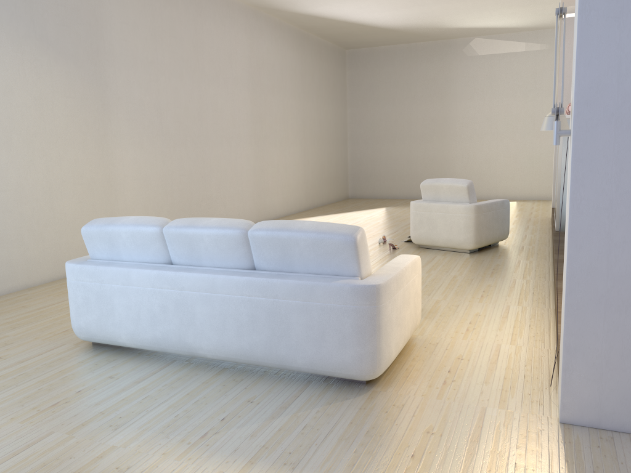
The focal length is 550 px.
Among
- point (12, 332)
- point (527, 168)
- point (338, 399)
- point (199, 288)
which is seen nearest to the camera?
point (338, 399)

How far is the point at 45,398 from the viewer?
2.84 m

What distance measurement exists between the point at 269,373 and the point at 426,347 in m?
1.01

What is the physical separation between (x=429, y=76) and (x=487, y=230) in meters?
7.14

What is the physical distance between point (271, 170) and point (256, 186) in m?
0.63

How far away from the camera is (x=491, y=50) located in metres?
11.9

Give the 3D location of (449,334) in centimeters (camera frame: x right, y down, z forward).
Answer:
(89, 65, 363)

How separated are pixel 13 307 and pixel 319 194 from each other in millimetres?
7907

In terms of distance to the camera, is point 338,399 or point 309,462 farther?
point 338,399

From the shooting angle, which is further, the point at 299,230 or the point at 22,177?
the point at 22,177

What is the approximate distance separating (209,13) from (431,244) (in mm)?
4600

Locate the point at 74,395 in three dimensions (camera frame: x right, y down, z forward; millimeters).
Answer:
(-1266, 835, 2875)

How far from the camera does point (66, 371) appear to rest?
10.5 feet

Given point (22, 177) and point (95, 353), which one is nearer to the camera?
point (95, 353)

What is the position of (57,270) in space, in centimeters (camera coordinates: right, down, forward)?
(-263, 34, 557)

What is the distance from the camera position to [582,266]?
7.58 feet

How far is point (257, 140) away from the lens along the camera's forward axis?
928 centimetres

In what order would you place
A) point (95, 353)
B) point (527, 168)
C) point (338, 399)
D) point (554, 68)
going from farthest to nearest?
point (527, 168) > point (95, 353) > point (338, 399) > point (554, 68)

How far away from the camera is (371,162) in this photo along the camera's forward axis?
1332 centimetres

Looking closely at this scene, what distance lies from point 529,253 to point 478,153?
657 centimetres

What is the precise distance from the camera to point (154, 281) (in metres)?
3.21

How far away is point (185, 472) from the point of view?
84.7 inches

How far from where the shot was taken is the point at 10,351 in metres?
3.55
